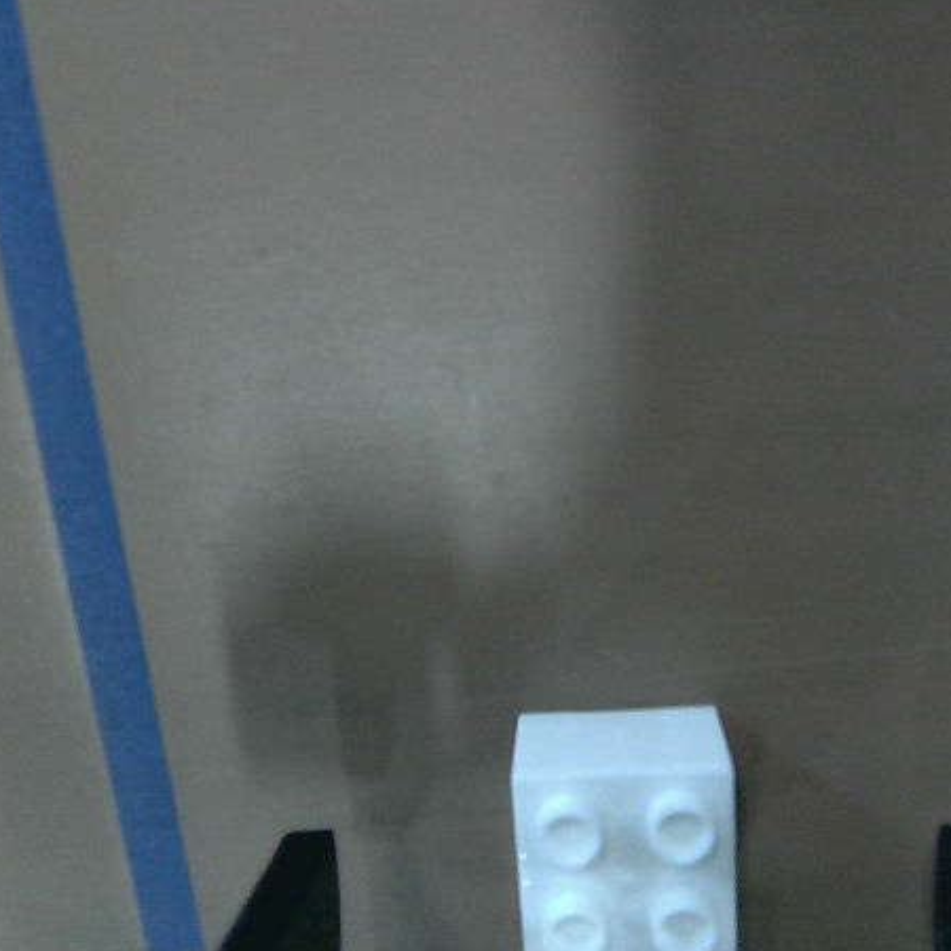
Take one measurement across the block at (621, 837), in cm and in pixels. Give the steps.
Actual size: about 3.1 cm
Endpoints: (516, 841), (733, 833)
Apparent size = sqrt((733 - 516)^2 + (841 - 833)^2) = 217 px
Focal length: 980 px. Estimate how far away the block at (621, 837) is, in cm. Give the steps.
Depth = focal length * actual size / apparent size = 980 * 3.1 / 217 = 14.0 cm
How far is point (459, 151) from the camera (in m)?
0.133
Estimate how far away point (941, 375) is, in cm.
14.0
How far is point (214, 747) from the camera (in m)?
0.156
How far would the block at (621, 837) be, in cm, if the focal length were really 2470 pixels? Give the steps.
Depth = focal length * actual size / apparent size = 2470 * 3.1 / 217 = 35.3 cm
